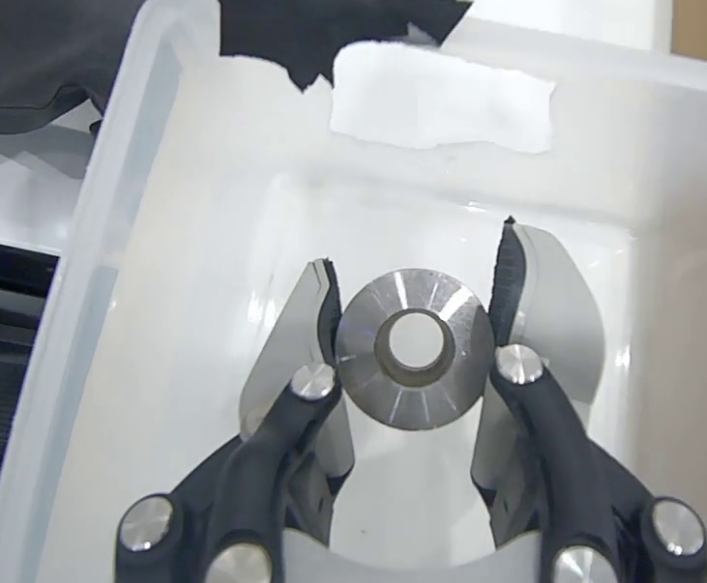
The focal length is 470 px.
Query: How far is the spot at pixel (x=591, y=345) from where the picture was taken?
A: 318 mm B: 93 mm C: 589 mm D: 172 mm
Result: B
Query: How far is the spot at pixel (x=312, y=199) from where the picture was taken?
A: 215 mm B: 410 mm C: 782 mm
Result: A
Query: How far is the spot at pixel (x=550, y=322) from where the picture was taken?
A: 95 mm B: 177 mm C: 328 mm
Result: A
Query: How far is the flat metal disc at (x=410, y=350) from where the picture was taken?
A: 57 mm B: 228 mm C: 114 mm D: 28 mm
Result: C
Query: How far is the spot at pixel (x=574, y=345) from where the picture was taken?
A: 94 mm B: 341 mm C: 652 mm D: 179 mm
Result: A
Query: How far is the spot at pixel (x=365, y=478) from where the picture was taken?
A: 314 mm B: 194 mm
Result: B
